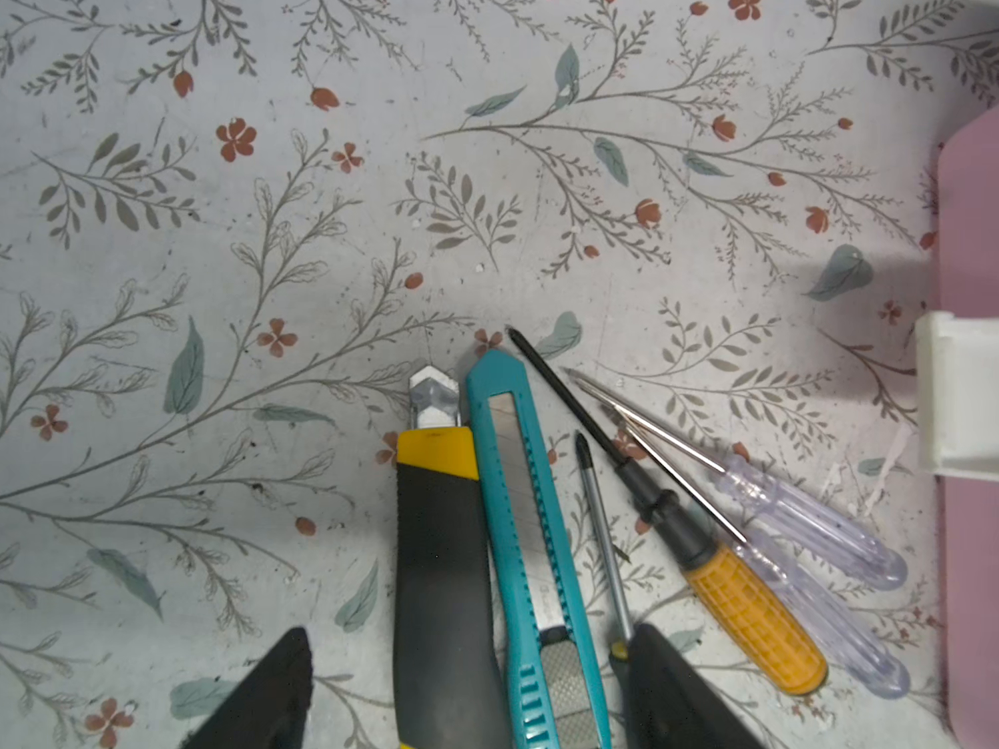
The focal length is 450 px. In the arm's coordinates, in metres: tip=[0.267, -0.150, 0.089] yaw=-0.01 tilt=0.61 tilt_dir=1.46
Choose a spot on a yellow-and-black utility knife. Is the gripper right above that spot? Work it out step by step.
Yellow-and-black utility knife: at (442, 583)
Where the gripper would land: (451, 576)
Offset right in the picture ~ -0.004 m
Offset up in the picture ~ -0.002 m
Picture right, in the arm's axes = (cos(yaw), sin(yaw)) = (cos(-0.01), sin(-0.01)) = (1.000, -0.010)
Picture up, in the arm's axes = (-sin(yaw), cos(yaw)) = (0.010, 1.000)
Move = offset right * picture right + offset up * picture up = -0.004 * (1.000, -0.010) + (-0.002) * (0.010, 1.000) = (-0.004, -0.002) m
Goal = tip + move = (0.267, -0.150) + (-0.004, -0.002) = (0.263, -0.152) m
Distance to move = sqrt((-0.004)**2 + (-0.002)**2) = 0.004 m
Lined up (within 0.02 m)? 0.004 < 0.02, so yes
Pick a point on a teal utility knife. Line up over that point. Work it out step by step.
Teal utility knife: at (527, 549)
Where the gripper would land: (451, 576)
Offset right in the picture ~ 0.029 m
Offset up in the picture ~ 0.007 m
Picture right, in the arm's axes = (cos(yaw), sin(yaw)) = (cos(-0.01), sin(-0.01)) = (1.000, -0.010)
Picture up, in the arm's axes = (-sin(yaw), cos(yaw)) = (0.010, 1.000)
Move = offset right * picture right + offset up * picture up = 0.029 * (1.000, -0.010) + 0.007 * (0.010, 1.000) = (0.029, 0.007) m
Goal = tip + move = (0.267, -0.150) + (0.029, 0.007) = (0.296, -0.143) m
Distance to move = sqrt(0.029**2 + 0.007**2) = 0.030 m
Lined up before the move (within 0.02 m)? 0.030 >= 0.02, so no
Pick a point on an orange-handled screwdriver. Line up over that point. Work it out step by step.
Orange-handled screwdriver: at (749, 619)
Where the gripper would land: (451, 576)
Offset right in the picture ~ 0.105 m
Offset up in the picture ~ -0.014 m
Picture right, in the arm's axes = (cos(yaw), sin(yaw)) = (cos(-0.01), sin(-0.01)) = (1.000, -0.010)
Picture up, in the arm's axes = (-sin(yaw), cos(yaw)) = (0.010, 1.000)
Move = offset right * picture right + offset up * picture up = 0.105 * (1.000, -0.010) + (-0.014) * (0.010, 1.000) = (0.105, -0.015) m
Goal = tip + move = (0.267, -0.150) + (0.105, -0.015) = (0.372, -0.165) m
Distance to move = sqrt(0.105**2 + (-0.015)**2) = 0.106 m
Lined up before the move (within 0.02 m)? 0.106 >= 0.02, so no
